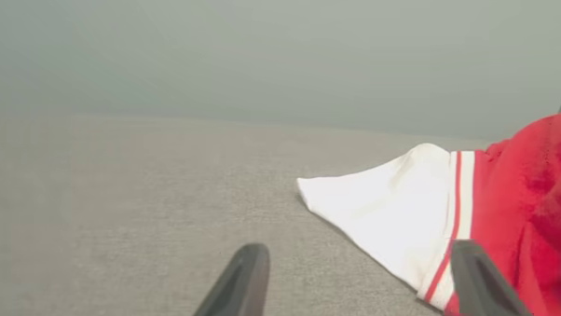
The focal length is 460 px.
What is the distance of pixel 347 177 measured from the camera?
336mm

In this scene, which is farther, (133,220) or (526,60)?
(526,60)

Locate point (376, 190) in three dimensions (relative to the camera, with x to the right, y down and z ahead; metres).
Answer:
(0.068, 0.023, 0.325)

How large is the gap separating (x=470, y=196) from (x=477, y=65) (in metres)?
0.49

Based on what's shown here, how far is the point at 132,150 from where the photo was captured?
36.2 cm

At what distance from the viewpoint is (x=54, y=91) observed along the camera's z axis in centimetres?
74.4

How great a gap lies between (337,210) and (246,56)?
464 mm

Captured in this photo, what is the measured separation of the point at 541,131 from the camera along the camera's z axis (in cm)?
31.2

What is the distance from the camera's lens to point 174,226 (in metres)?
0.28

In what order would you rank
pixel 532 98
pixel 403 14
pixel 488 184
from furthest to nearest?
pixel 532 98 → pixel 403 14 → pixel 488 184

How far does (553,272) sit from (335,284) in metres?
0.13

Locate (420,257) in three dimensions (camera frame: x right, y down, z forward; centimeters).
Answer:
(8.1, 5.8, 25.8)

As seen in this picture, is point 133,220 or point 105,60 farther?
point 105,60

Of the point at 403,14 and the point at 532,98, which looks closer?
the point at 403,14

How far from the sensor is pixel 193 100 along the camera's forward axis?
751 millimetres

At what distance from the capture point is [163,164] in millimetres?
346

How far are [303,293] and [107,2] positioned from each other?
57.5 cm

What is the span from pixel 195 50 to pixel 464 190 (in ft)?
1.65

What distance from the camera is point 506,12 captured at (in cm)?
68.3

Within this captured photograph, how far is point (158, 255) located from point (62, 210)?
7.1 centimetres

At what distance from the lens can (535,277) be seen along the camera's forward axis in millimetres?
245

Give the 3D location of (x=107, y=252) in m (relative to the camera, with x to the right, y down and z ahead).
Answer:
(-0.090, 0.050, 0.257)

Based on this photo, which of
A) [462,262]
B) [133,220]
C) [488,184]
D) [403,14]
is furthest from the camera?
[403,14]
